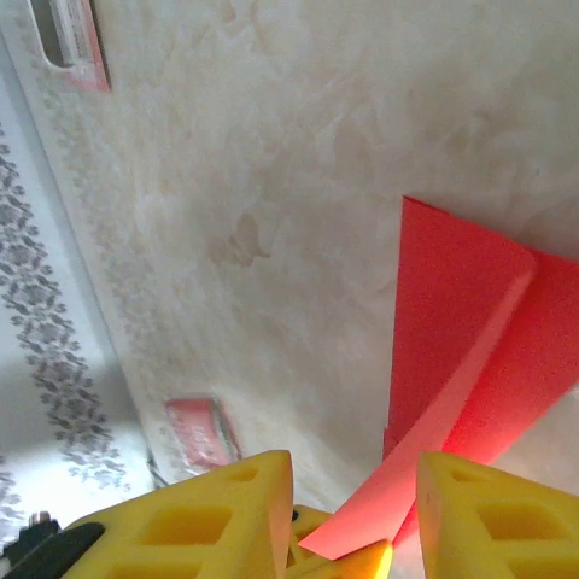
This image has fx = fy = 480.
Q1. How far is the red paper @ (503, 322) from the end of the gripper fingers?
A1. 68mm

